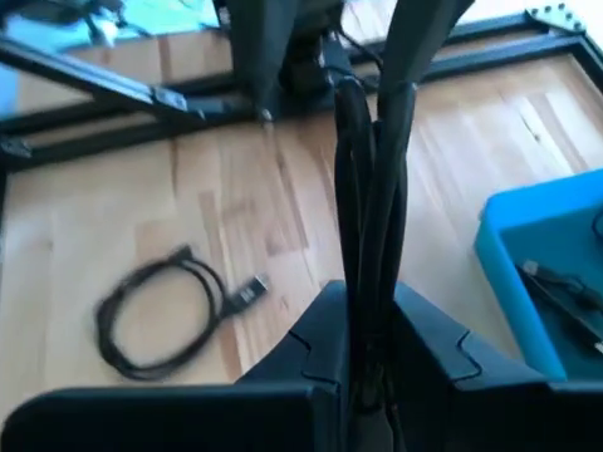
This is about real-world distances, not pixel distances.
What is the direct line distance between pixel column 563, row 296 and pixel column 222, row 190? Round it. Reply in plain English. Answer: Just about 37 centimetres.
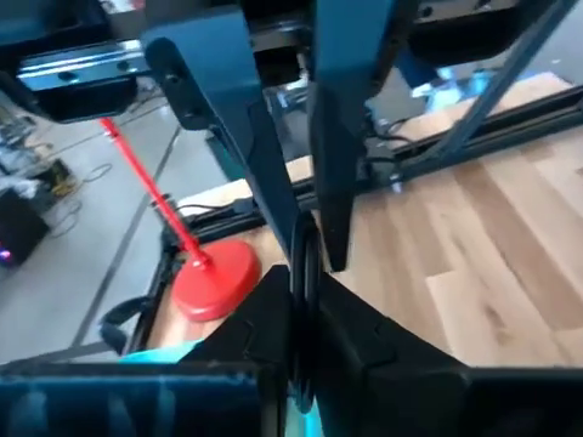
What is the direct line distance between pixel column 169, row 182 and pixel column 202, row 215? Round it. Reply in plain English. Answer: Just about 260 centimetres.
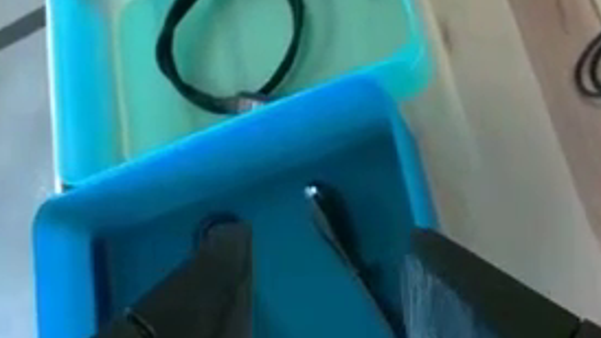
What is the direct line distance between pixel column 130, row 165 and pixel column 119, row 240? Round it. Reply in plain English. Answer: Just about 9 centimetres.
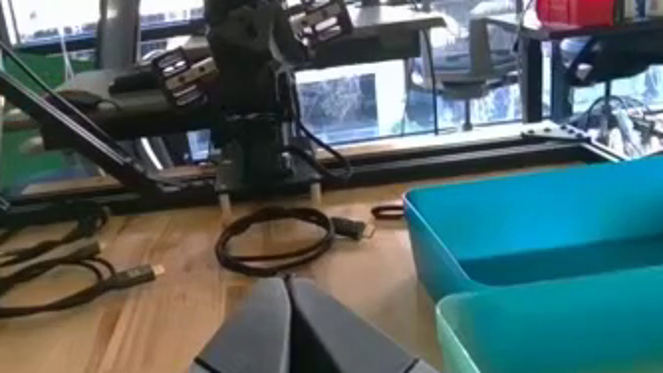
What is the direct line distance between pixel column 268, row 100 and pixel column 82, row 326? Round it. Reply in plain English. Answer: Just about 33 centimetres.
